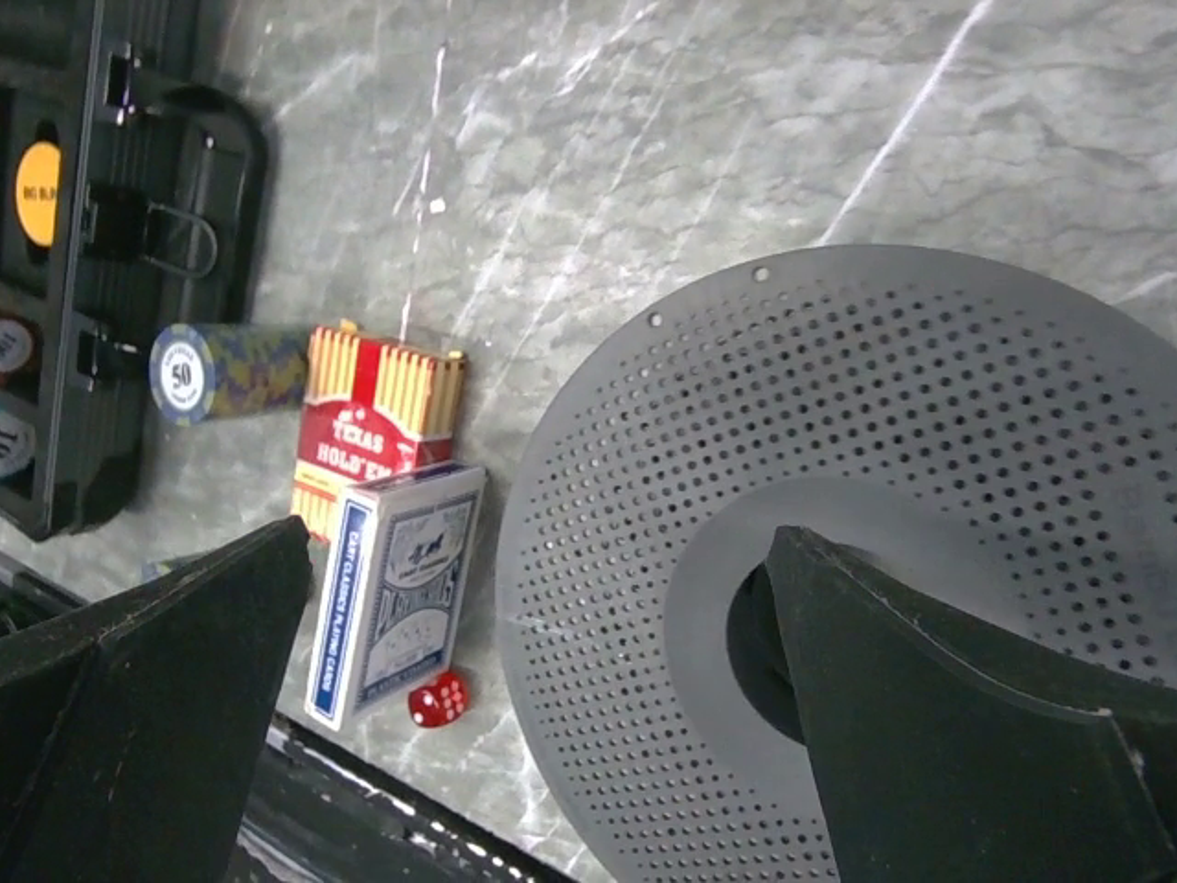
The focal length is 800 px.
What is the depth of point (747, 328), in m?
0.200
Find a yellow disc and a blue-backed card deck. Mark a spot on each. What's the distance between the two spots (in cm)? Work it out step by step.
Yellow disc: pixel (39, 160), depth ≈ 38.5 cm
Blue-backed card deck: pixel (407, 516), depth ≈ 28.1 cm
Difference in the image plane ≈ 25.8 cm
Depth difference = 38.5 - 28.1 = 10.4 cm
Total distance = √(difference in the image plane² + depth difference²) = √(25.8² + 10.4²) = 27.8 cm
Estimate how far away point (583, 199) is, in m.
0.292
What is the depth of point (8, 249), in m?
0.403
